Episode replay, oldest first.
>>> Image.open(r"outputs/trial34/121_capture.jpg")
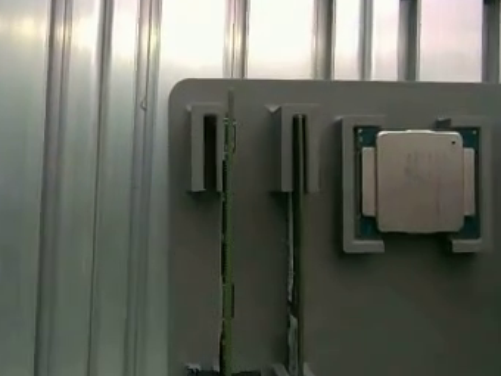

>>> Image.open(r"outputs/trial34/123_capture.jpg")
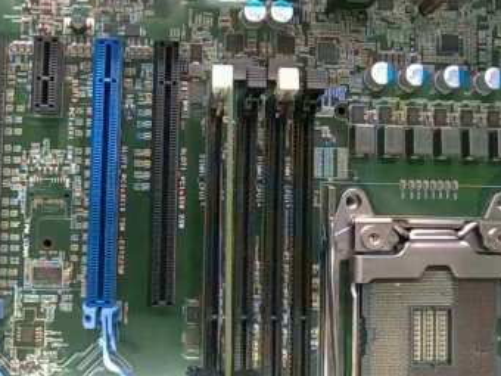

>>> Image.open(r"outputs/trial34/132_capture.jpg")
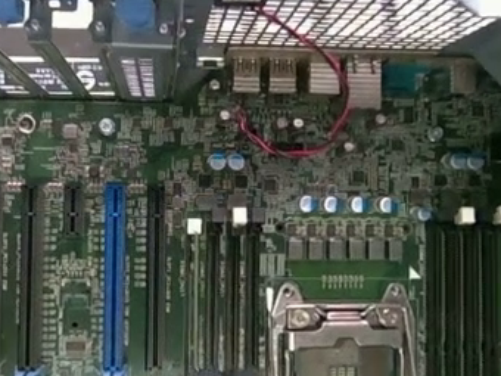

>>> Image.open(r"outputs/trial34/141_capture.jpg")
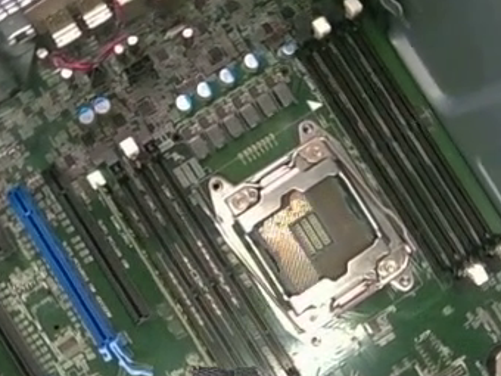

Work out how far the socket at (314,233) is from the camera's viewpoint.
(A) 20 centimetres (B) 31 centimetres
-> (B) 31 centimetres
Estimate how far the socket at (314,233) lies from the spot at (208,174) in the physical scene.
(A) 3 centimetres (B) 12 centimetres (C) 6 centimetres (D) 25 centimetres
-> (C) 6 centimetres
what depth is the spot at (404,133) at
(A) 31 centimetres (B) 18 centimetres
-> (A) 31 centimetres
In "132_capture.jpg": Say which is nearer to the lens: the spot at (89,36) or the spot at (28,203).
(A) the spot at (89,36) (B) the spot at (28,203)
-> (A) the spot at (89,36)
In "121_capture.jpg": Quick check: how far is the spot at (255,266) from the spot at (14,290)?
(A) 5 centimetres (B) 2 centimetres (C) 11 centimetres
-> (C) 11 centimetres
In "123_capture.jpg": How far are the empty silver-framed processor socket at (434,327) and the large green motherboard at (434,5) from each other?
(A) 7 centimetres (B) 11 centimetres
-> (B) 11 centimetres
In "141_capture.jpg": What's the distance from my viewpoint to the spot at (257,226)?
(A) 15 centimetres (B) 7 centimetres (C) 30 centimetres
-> (C) 30 centimetres
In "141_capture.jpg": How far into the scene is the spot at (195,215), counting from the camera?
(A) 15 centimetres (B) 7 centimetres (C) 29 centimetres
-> (C) 29 centimetres
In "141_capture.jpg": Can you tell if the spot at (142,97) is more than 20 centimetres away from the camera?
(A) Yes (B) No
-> (A) Yes
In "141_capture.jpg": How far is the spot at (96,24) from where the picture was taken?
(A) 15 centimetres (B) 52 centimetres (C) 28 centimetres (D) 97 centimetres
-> (C) 28 centimetres
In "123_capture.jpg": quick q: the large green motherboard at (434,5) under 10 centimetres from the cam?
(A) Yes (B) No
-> (B) No
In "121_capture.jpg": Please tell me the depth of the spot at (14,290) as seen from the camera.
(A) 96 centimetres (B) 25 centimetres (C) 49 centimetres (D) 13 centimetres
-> (B) 25 centimetres
